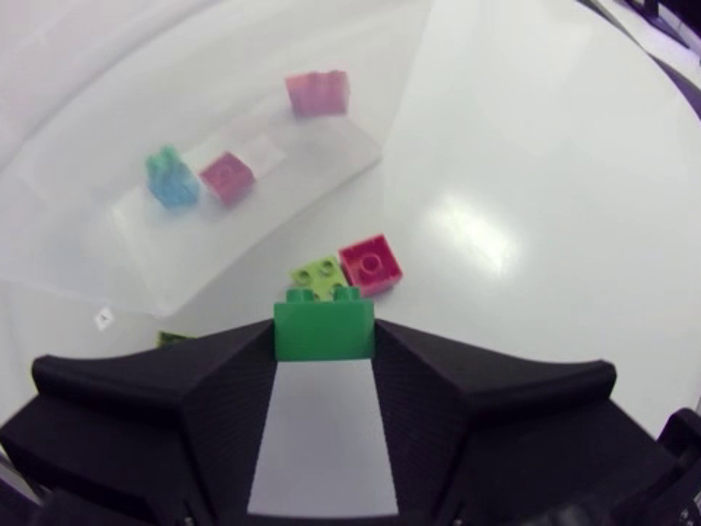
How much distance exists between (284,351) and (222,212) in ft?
0.60

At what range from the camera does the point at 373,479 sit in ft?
0.60

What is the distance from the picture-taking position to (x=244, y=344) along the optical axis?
0.233ft

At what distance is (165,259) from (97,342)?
0.314 ft

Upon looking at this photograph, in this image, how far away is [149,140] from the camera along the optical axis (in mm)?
277

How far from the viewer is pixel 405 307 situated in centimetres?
22.3

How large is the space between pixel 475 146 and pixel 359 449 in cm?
26.1

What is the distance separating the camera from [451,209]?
25.0 centimetres

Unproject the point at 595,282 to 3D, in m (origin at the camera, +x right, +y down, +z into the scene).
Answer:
(0.210, 0.021, 0.228)

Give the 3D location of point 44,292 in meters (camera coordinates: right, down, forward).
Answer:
(-0.295, 0.037, 0.219)

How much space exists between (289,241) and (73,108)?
0.41 metres

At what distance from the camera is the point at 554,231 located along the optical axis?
0.24 metres

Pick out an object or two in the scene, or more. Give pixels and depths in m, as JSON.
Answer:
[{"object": "red brick", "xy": [368, 263], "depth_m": 0.216}, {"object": "green duplo brick", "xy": [324, 322], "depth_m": 0.099}, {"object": "lime brick", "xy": [314, 273], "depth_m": 0.210}]

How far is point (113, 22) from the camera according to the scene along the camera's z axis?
29.5 cm

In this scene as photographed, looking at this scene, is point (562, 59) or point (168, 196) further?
point (562, 59)

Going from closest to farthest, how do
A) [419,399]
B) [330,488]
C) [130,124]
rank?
[419,399]
[330,488]
[130,124]

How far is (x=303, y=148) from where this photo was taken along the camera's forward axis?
0.885ft

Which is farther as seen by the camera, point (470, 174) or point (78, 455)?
point (470, 174)
